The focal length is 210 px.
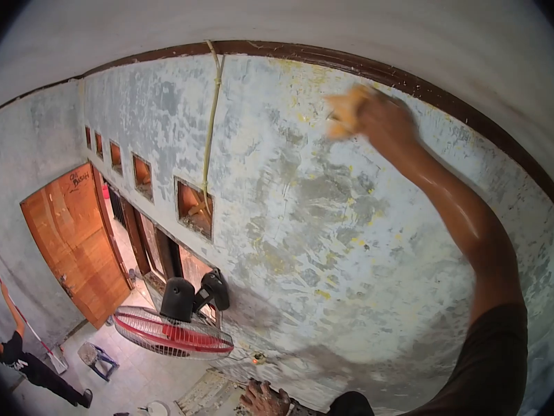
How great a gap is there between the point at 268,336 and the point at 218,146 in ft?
2.712

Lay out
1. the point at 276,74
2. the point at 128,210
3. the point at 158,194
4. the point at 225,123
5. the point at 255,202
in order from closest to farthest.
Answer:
1. the point at 276,74
2. the point at 225,123
3. the point at 255,202
4. the point at 158,194
5. the point at 128,210

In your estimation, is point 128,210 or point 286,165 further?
point 128,210

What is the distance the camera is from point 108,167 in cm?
108.6

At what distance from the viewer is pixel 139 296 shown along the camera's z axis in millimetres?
2455

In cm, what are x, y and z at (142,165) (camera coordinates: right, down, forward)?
(-69.0, -21.7, 91.9)

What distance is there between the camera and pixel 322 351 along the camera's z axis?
0.719 meters

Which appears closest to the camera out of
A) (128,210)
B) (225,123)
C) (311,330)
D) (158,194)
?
(225,123)

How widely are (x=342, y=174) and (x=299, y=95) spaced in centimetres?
18.3

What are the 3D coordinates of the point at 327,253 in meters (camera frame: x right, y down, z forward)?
(0.125, 0.113, 0.506)

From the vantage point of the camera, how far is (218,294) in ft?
2.621

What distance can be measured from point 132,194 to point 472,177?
53.08 inches

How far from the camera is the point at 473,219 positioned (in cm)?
20.6

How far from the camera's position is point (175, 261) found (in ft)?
3.827

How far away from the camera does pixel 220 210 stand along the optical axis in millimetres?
633

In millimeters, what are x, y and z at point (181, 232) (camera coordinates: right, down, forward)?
(-395, 100, 820)

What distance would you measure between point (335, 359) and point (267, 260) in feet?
1.803

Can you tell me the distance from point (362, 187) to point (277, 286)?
42.4cm

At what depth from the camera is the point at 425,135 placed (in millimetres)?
299

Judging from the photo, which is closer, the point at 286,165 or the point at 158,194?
the point at 286,165

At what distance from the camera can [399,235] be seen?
39.8 centimetres

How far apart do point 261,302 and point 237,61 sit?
0.772 metres

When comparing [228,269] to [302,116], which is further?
[228,269]
